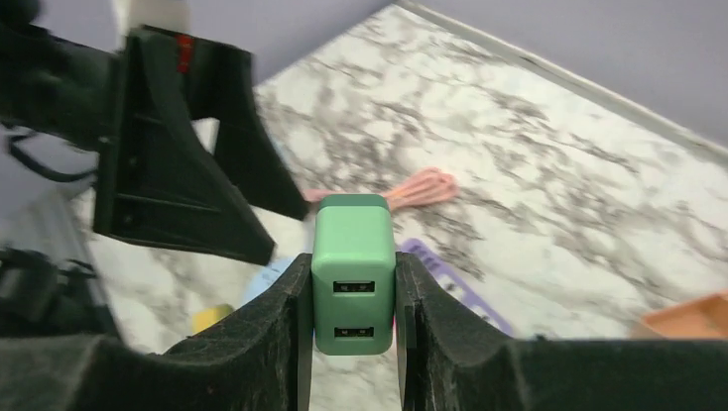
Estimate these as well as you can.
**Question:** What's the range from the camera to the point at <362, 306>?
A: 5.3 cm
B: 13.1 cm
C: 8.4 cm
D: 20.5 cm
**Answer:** B

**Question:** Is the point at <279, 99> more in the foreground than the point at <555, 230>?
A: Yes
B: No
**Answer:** B

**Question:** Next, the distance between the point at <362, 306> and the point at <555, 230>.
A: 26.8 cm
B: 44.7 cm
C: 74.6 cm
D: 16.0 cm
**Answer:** B

